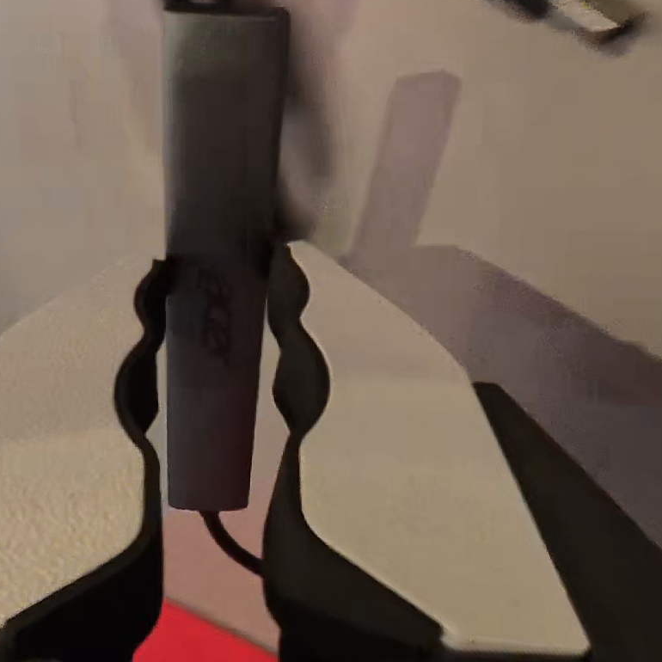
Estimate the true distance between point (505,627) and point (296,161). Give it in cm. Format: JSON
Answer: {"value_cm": 15.6}
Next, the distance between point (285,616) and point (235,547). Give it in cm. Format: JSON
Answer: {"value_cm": 14.2}
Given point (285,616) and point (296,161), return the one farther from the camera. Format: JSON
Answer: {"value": "point (296,161)"}
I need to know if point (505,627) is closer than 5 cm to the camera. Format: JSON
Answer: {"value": false}
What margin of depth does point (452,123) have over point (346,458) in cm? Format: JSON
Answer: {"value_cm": 8.4}
